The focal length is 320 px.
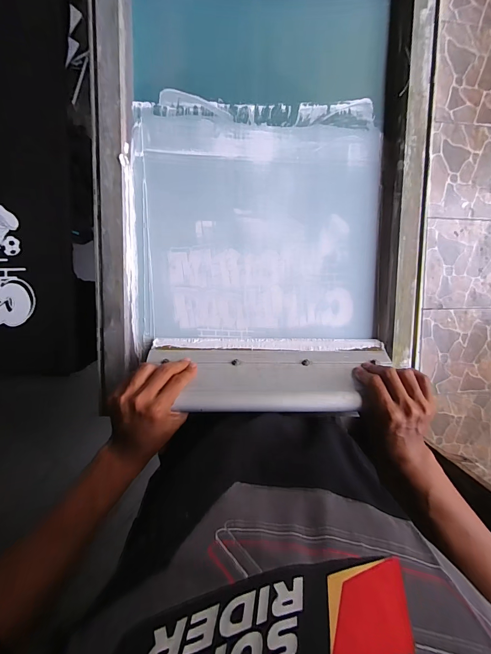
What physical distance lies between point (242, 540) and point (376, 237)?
0.450 m

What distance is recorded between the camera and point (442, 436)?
1.653 metres

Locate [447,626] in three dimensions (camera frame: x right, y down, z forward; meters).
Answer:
(0.120, 0.179, 0.193)

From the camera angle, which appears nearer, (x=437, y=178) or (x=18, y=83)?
(x=18, y=83)

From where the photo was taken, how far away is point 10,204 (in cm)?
47.3

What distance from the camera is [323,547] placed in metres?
0.225

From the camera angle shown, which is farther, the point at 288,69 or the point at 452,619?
the point at 288,69

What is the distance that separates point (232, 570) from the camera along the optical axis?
20.5 centimetres

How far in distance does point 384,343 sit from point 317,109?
1.205ft

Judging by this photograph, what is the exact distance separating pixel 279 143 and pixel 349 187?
0.407 ft

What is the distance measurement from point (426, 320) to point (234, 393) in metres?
1.463

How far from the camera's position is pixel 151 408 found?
14.62 inches

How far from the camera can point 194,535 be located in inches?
9.21

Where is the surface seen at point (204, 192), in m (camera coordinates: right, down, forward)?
(-0.061, -0.201, 0.484)

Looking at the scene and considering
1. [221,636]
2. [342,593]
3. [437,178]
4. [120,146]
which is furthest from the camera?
[437,178]

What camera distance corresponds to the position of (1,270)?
18.95 inches

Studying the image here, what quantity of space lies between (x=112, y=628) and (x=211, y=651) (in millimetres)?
65

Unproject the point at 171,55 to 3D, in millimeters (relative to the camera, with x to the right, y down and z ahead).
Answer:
(-108, -398, 476)

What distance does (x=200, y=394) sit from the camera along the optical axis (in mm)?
407

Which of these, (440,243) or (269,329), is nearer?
(269,329)

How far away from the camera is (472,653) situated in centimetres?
18.1

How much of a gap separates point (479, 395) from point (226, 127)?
1855 mm

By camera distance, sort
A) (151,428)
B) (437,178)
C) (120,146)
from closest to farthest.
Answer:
(151,428) → (120,146) → (437,178)
